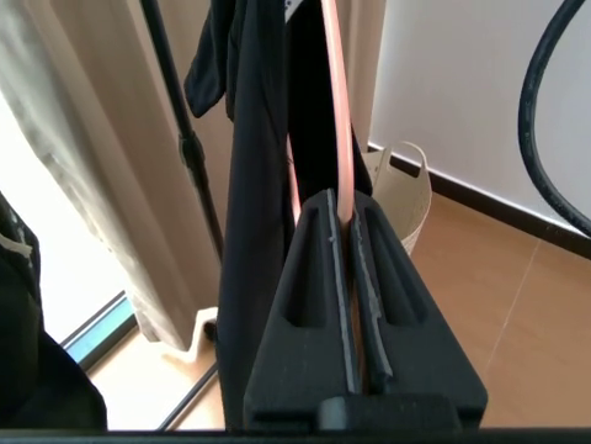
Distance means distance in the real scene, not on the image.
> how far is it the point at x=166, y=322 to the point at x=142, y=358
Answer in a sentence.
The distance separating the point at x=166, y=322 and the point at x=142, y=358 is roughly 22.2 centimeters.
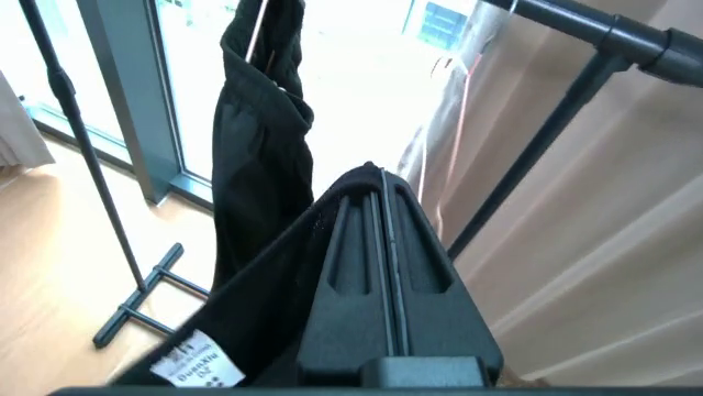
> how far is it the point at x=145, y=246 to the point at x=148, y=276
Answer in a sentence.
The distance separating the point at x=145, y=246 and the point at x=148, y=276 is roughly 13.4 centimeters.
